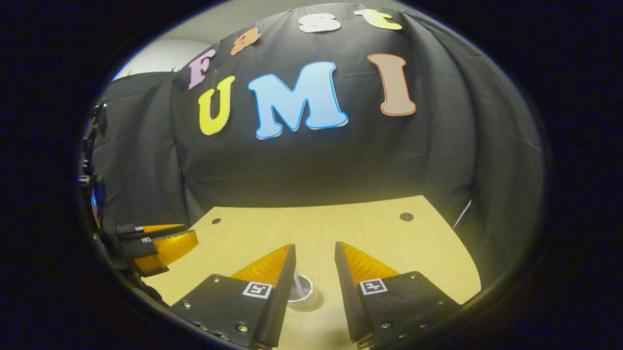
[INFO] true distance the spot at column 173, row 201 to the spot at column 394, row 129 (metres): 1.360
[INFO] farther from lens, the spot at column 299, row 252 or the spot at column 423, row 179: spot at column 423, row 179
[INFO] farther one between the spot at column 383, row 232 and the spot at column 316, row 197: spot at column 316, row 197
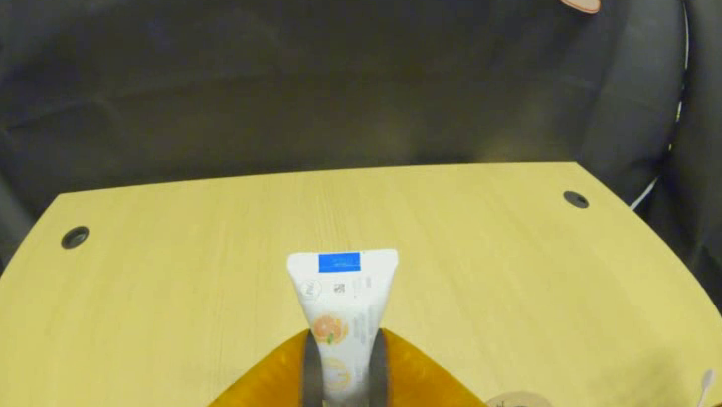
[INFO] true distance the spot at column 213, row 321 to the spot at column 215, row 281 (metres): 0.068
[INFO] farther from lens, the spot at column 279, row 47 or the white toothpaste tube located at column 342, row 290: spot at column 279, row 47
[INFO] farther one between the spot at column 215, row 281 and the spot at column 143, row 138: spot at column 143, row 138
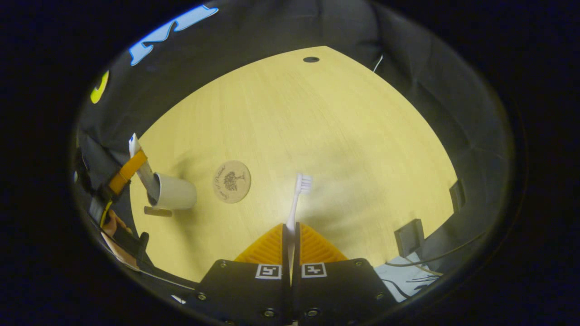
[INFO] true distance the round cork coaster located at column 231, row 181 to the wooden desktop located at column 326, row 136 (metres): 0.200
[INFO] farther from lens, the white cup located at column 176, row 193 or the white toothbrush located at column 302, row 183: white cup
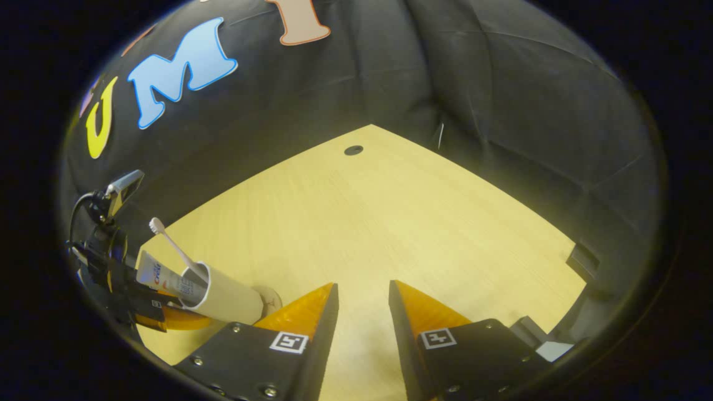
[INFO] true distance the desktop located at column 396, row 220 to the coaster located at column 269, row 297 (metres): 0.256
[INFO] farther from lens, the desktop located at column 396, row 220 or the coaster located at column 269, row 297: desktop
